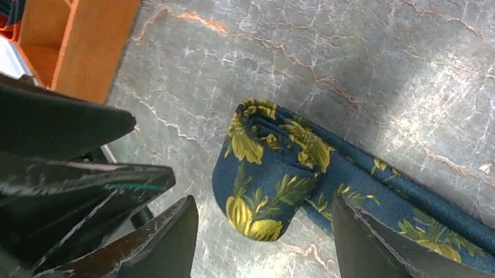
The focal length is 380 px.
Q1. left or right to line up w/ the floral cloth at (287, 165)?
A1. Pretty sure it's right.

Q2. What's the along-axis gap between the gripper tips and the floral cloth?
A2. Around 1.1 inches to go.

